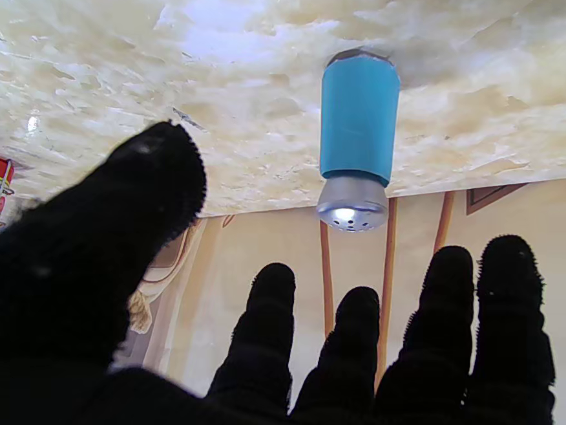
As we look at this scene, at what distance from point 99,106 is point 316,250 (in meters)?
0.31

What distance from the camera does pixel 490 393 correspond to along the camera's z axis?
0.09 meters

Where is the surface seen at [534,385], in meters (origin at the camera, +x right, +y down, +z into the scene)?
(0.070, 0.048, 0.090)

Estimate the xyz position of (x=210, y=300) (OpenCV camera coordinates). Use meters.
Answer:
(-0.107, 0.133, 0.541)

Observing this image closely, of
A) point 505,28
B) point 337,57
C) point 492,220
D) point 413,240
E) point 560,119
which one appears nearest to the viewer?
point 505,28

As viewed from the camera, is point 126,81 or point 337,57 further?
point 126,81

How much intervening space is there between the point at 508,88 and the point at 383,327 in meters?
0.29

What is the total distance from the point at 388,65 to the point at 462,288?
12.9cm

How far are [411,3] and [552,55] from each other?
0.272 feet

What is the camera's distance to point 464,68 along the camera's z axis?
189 mm

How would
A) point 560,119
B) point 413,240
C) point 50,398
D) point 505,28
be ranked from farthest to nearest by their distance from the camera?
point 413,240
point 560,119
point 505,28
point 50,398

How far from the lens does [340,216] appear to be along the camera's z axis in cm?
18.1

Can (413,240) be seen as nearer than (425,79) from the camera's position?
No

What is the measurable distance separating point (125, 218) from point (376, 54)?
0.17 metres

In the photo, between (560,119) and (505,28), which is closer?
(505,28)

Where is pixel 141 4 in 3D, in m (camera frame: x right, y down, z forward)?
(-0.068, -0.100, 0.179)

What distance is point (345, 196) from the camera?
17.3 cm

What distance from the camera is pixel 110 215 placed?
6.5 cm

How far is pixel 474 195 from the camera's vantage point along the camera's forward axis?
0.37 m

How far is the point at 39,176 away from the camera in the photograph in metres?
0.48

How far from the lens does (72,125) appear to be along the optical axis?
1.050 feet

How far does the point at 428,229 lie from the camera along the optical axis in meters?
0.40

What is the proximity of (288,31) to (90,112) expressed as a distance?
18.9 centimetres
